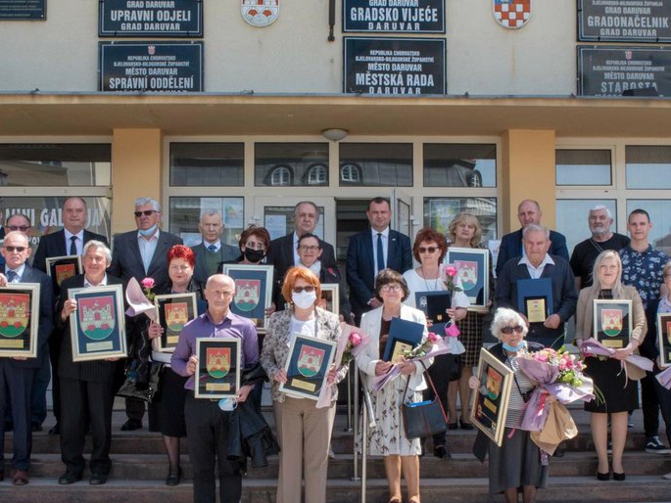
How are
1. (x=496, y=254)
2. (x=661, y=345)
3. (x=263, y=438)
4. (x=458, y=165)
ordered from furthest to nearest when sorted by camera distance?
(x=458, y=165) > (x=496, y=254) > (x=661, y=345) > (x=263, y=438)

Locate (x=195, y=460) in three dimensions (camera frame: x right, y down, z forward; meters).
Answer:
(-0.97, 1.44, 6.17)

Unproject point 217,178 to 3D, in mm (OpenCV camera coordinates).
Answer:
(-1342, -831, 10271)

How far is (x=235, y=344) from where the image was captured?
6.17 m

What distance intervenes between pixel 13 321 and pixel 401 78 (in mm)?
5193

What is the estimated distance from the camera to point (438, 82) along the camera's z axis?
10.1 meters

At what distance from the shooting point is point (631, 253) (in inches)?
316

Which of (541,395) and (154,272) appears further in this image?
(154,272)

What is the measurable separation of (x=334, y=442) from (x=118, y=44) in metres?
5.07

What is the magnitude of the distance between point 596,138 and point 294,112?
3.79 m

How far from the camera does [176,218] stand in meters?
10.2

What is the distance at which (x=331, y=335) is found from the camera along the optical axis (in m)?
6.34

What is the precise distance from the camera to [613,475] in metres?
7.31

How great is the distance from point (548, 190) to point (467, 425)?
329 centimetres

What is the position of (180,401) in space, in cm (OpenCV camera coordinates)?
(-113, 110, 655)

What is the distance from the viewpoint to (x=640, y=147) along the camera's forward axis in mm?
10873

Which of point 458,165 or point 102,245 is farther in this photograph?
point 458,165

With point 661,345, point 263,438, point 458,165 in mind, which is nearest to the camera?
point 263,438

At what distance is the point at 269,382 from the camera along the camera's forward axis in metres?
6.38

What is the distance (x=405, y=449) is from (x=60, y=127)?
5447 mm

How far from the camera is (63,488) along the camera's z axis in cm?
673

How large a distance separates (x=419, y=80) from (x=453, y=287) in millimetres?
3306

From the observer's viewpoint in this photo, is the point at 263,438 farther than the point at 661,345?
No
